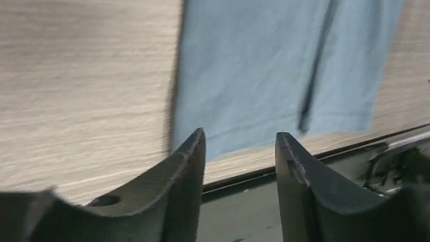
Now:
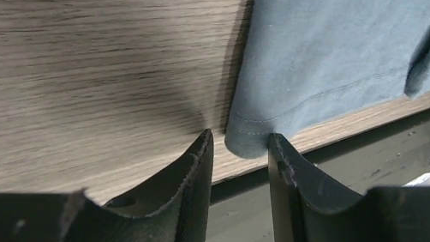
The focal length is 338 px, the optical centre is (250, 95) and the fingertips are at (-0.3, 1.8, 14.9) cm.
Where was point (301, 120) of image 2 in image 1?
[220, 147]
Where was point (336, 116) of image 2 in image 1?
[248, 147]
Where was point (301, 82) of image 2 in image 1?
[215, 121]
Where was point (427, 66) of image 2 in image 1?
[313, 114]
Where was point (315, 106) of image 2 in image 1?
[229, 139]
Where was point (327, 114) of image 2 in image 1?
[240, 145]
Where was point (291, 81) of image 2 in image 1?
[208, 121]
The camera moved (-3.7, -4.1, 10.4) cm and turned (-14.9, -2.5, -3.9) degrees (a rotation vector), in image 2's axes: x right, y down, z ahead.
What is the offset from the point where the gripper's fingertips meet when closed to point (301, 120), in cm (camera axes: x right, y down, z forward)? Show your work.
Same point in image 1: (220, 147)
Lens distortion: small
Without the rotation = (220, 147) rotated by (14.9, 2.5, 3.9) degrees = (235, 57)
Shift in x = 235 - 301 = -66 px
Pixels from centre = 235 - 250 = -15 px
Depth = (focal length * move right - pixels from centre * move ahead) / shift = (338 * (-3.7) - (-15) * 10.4) / (-66) = (-1250.6 - (-156)) / (-66) = -1094.6 / (-66) = 16.6 cm
Right of the camera = (x - centre x) * depth / focal length = (301 - 250) * 16.6 / 338 = 2.5 cm
Down from the camera = (y - centre y) * depth / focal length = (120 - 95) * 16.6 / 338 = 1.2 cm
Offset = (right, down, depth) - fingertips = (2.5, 1.2, 16.6) - (-0.3, 1.8, 14.9) = (2.8, -0.6, 1.7) cm
Would the fingertips close on that exact spot? maybe
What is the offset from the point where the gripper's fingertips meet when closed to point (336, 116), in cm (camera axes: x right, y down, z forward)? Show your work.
Same point in image 1: (248, 147)
Lens distortion: small
Without the rotation = (248, 147) rotated by (14.9, 2.5, 3.9) degrees = (262, 59)
Shift in x = 262 - 336 = -74 px
Pixels from centre = 262 - 250 = 12 px
Depth = (focal length * move right - pixels from centre * move ahead) / shift = (338 * (-3.7) - 12 * 10.4) / (-74) = (-1250.6 - 124.8) / (-74) = -1375.4 / (-74) = 18.6 cm
Right of the camera = (x - centre x) * depth / focal length = (336 - 250) * 18.6 / 338 = 4.7 cm
Down from the camera = (y - centre y) * depth / focal length = (116 - 95) * 18.6 / 338 = 1.2 cm
Offset = (right, down, depth) - fingertips = (4.7, 1.2, 18.6) - (-0.3, 1.8, 14.9) = (5.0, -0.6, 3.7) cm
Would the fingertips close on that exact spot? no
